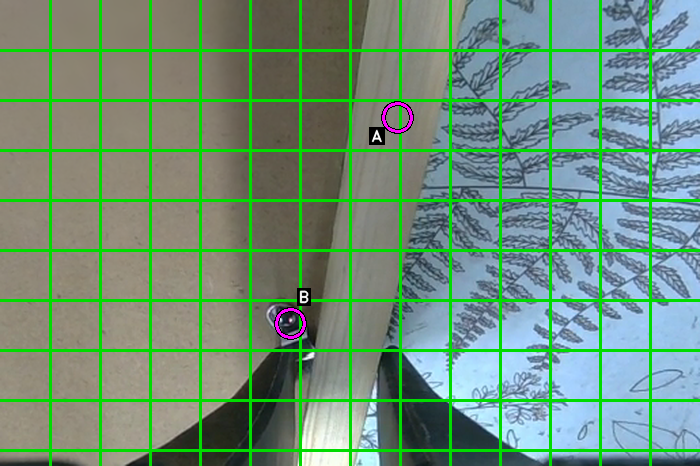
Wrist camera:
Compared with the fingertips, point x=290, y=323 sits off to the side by 1 centimeter left.
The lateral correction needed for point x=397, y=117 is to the right.
